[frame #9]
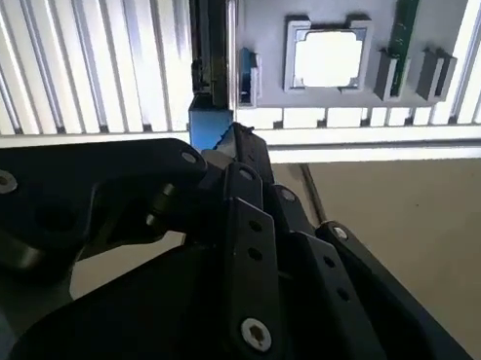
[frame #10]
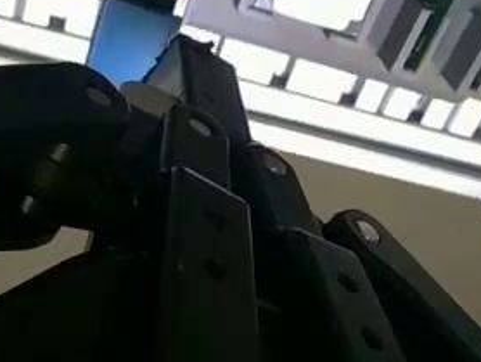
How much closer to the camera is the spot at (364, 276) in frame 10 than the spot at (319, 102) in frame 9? 22.0 cm
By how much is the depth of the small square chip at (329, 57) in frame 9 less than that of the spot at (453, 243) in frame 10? 113.9 cm
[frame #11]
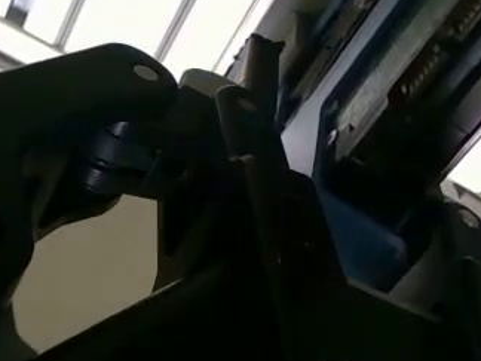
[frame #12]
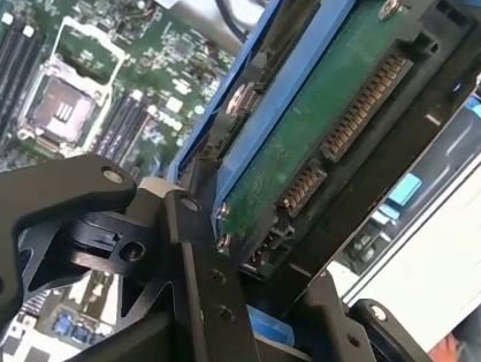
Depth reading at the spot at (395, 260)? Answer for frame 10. 11.7 cm
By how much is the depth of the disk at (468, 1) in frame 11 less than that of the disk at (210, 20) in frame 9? 5.0 cm
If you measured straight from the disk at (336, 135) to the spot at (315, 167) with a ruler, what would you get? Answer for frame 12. 0.8 cm
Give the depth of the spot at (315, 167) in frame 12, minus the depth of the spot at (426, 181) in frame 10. -29.3 cm
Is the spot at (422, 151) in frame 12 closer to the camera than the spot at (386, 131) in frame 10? Yes
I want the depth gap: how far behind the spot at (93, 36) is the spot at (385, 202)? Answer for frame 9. 99.6 cm
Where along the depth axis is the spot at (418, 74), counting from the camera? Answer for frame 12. 9.6 cm
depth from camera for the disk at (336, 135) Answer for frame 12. 10.4 cm
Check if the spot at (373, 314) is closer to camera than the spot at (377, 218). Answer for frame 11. Yes
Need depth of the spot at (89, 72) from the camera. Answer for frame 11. 9.9 cm
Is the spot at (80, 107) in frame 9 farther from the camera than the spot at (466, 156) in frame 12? No
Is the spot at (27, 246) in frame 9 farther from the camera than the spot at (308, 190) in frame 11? No
